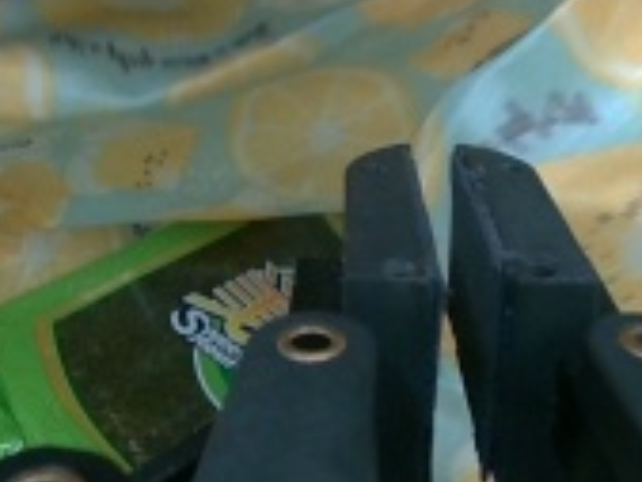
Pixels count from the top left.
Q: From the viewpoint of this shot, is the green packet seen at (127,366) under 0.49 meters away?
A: Yes
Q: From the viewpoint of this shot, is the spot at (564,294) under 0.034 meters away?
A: No
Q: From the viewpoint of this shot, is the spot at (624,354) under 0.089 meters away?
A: Yes
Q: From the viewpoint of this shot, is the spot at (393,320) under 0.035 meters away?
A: No
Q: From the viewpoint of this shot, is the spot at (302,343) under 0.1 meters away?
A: Yes
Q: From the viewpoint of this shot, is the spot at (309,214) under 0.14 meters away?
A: No
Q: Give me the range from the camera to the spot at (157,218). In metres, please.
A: ~0.239 meters
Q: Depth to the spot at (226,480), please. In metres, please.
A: ~0.057 meters
